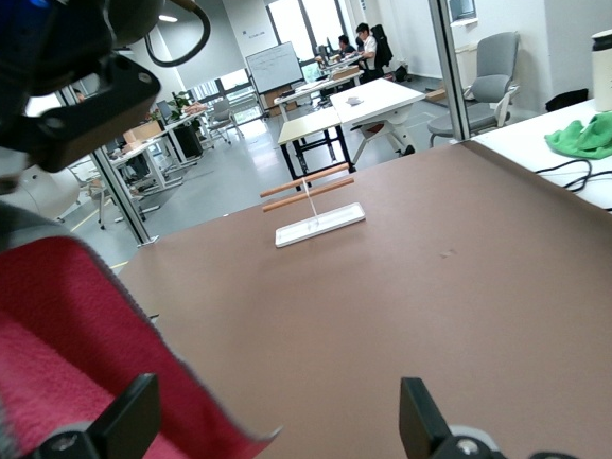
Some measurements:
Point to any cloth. [63, 330]
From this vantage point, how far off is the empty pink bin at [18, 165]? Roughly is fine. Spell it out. no empty pink bin in view
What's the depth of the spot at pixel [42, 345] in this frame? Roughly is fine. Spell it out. seven inches
